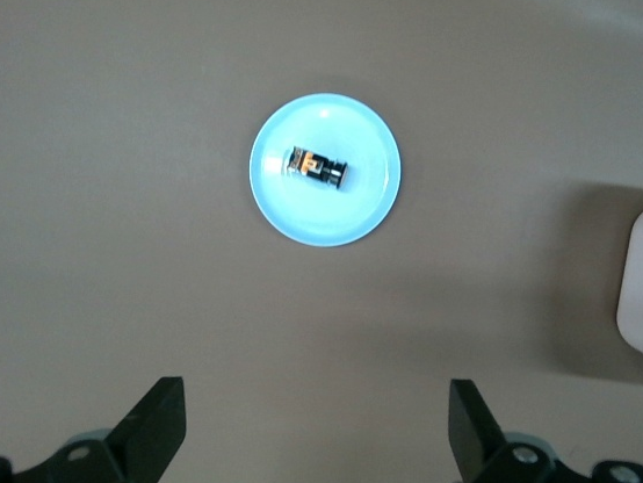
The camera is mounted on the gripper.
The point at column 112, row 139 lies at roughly 57.2 centimeters from the camera.
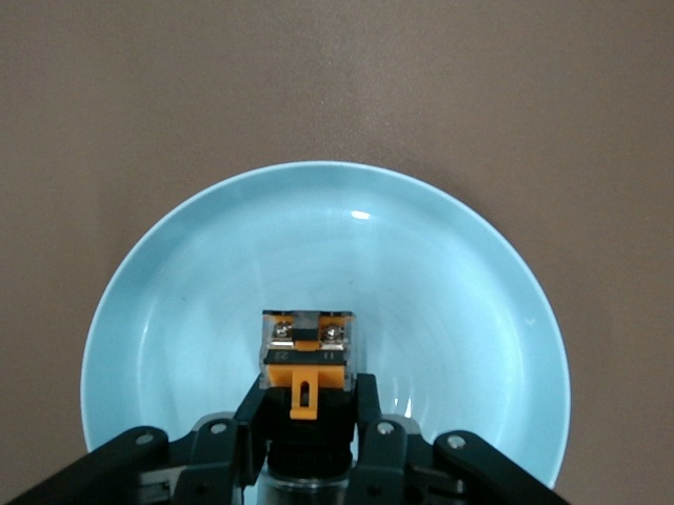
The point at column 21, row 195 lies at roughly 16.8 centimeters from the camera.
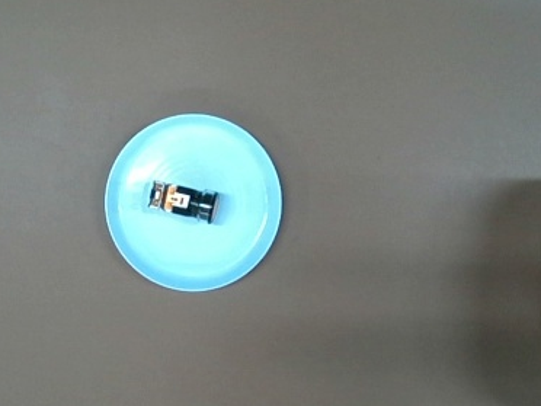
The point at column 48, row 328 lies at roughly 59.3 centimeters from the camera.
